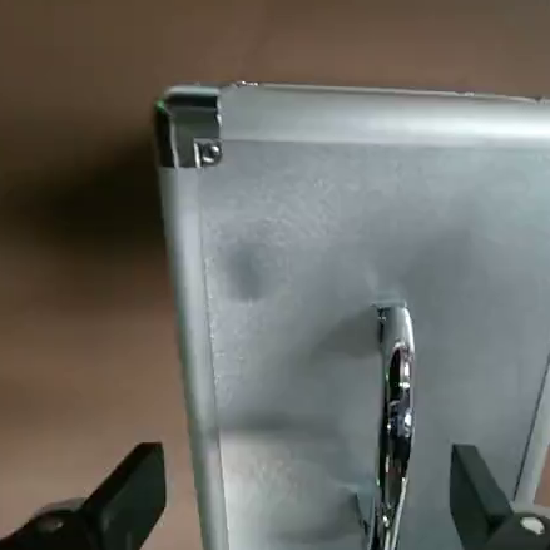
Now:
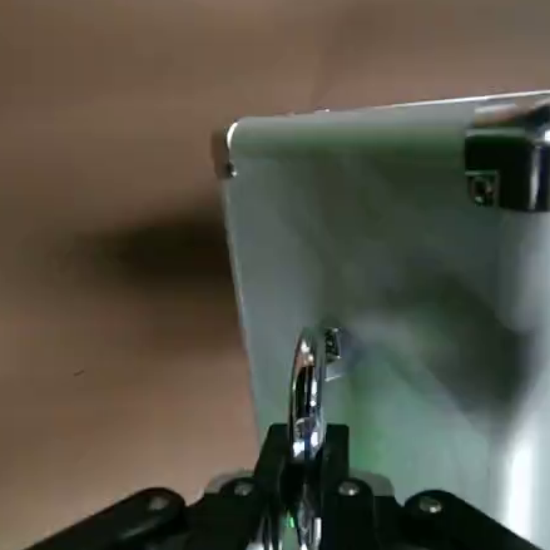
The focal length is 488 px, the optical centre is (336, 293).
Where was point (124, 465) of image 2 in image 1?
[5, 455]
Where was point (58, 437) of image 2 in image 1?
out of view
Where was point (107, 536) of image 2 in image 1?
on the gripper
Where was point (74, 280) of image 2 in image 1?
out of view
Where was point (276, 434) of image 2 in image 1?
on the gripper
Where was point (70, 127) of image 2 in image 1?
out of view
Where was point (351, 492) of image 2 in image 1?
on the gripper
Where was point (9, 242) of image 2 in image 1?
out of view
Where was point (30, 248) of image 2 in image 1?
out of view
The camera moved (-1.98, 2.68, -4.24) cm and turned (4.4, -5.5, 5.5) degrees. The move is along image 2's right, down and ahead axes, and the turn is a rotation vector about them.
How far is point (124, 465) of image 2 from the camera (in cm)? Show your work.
Same point in image 1: (5, 455)
Lens distortion: small
Without the rotation = (5, 455) rotated by (-4.4, 5.5, -5.5) degrees = (79, 516)
Parallax in y = 516 - 465 = 51 px
Pixels from centre = 516 - 293 = 223 px
Depth = (focal length · move down - pixels from centre · move ahead) / parallax = (488 · 2.68 - 223 · (-4.24)) / 51 = (1307.84 - (-945.52)) / 51 = 2253.36 / 51 = 44.2 cm
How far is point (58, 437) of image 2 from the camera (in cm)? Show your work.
Same point in image 1: out of view, so can't triangulate
Depth ≈ 42.6 cm
